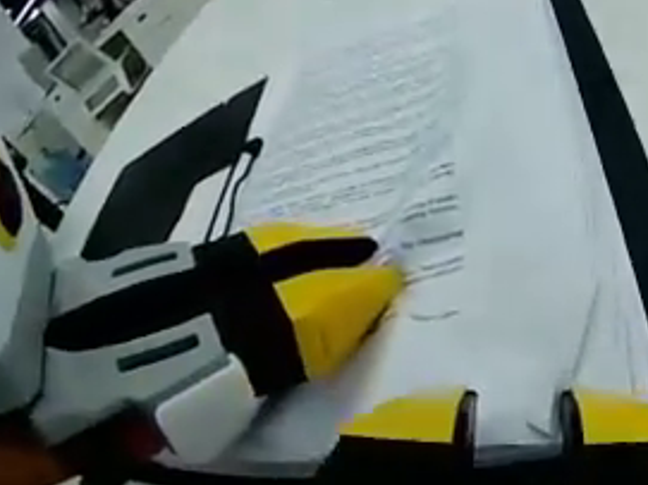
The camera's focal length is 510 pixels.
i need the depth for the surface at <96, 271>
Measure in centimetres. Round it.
18 cm or so.
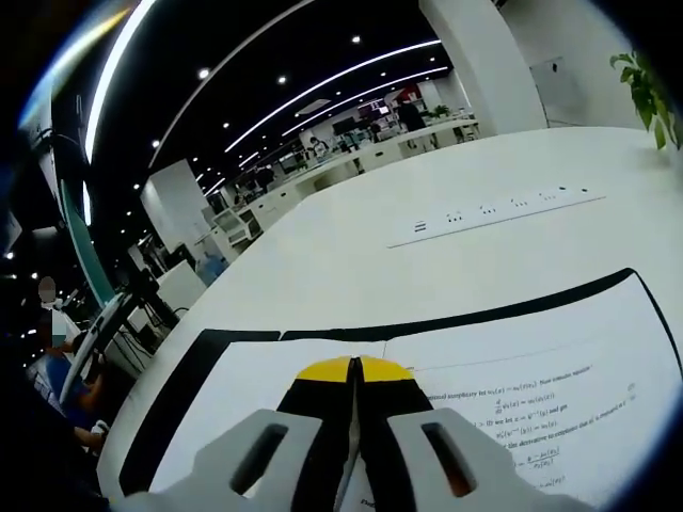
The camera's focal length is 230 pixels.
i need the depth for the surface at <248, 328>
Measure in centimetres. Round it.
23 cm or so.
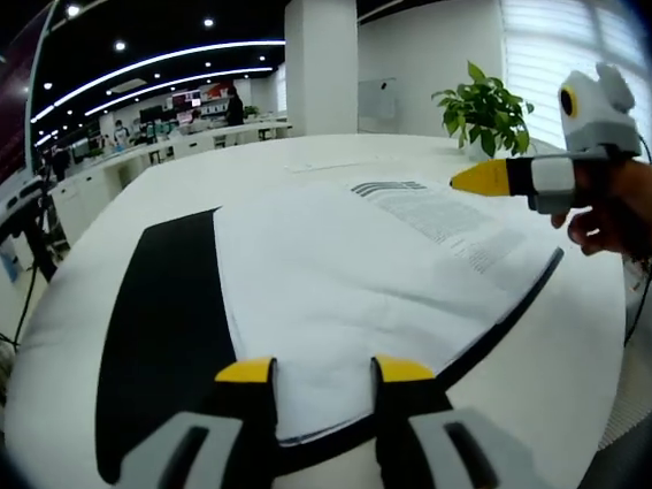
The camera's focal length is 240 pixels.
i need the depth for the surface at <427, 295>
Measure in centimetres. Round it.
15 cm or so.
